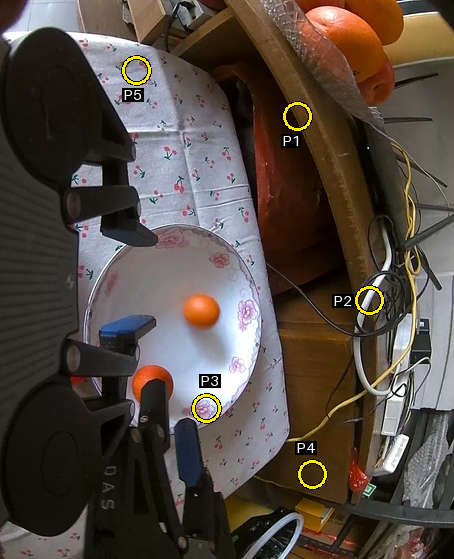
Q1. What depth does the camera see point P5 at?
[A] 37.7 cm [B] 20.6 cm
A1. B

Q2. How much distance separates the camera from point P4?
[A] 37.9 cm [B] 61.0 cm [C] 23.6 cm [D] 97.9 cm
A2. A

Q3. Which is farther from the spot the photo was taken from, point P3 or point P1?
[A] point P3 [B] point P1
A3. A

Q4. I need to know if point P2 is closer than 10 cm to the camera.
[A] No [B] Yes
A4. A

